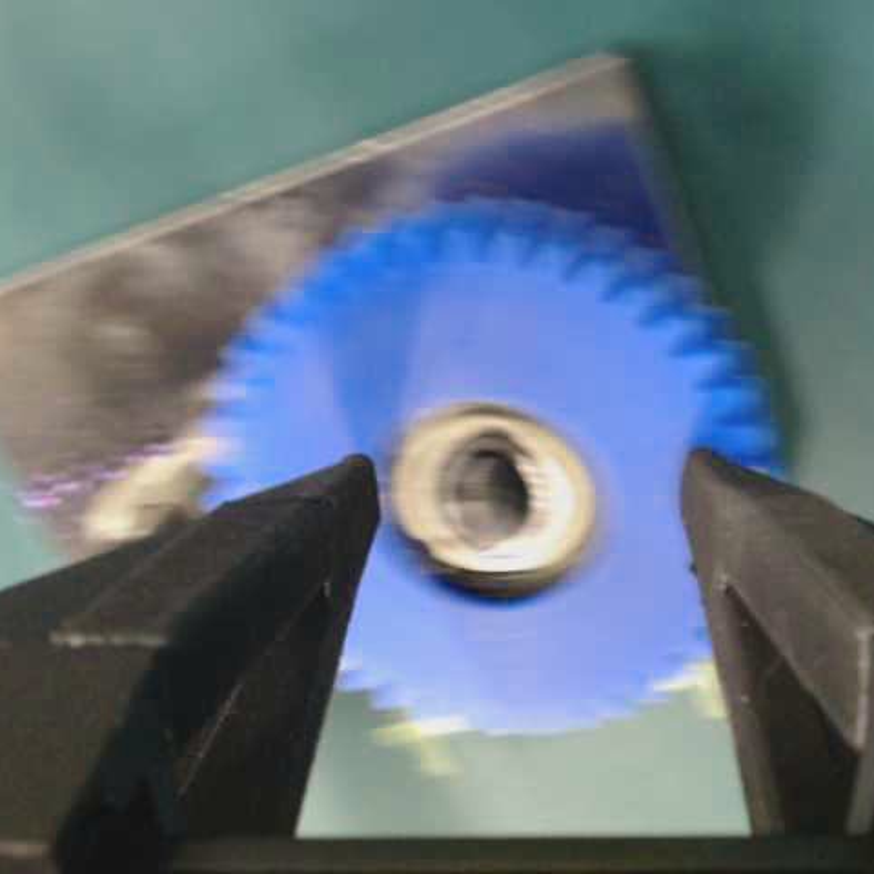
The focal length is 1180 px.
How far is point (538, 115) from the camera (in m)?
0.201
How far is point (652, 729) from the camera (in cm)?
28.1
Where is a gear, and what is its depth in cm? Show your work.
Pixel: (523, 317)
Edge pixels: (340, 244), (667, 677)
Apparent size = √((667 − 340)² + (677 − 244)²) = 543 px
Physical size ≈ 8.3 cm
Distance = focal length × physical size / apparent size = 1180 × 8.3 / 543 = 18.0 cm
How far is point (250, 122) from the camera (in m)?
0.231
